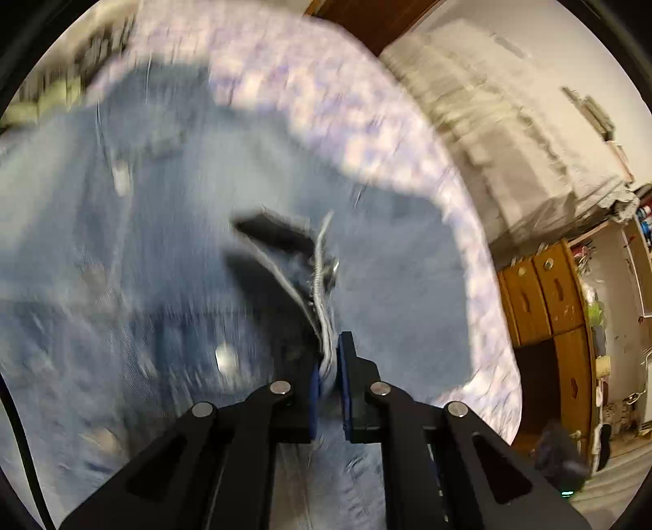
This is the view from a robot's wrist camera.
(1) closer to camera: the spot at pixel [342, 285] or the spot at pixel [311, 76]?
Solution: The spot at pixel [342, 285].
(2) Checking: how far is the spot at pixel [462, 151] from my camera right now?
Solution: 84.3 cm.
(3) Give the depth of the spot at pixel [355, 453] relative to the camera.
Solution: 16.1 cm.
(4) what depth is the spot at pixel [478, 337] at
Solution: 29.5 cm.
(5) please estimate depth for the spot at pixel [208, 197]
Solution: 18.1 cm.
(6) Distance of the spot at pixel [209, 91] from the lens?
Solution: 22.2 cm.
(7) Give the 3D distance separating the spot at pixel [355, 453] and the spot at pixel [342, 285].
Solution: 13.3 cm.
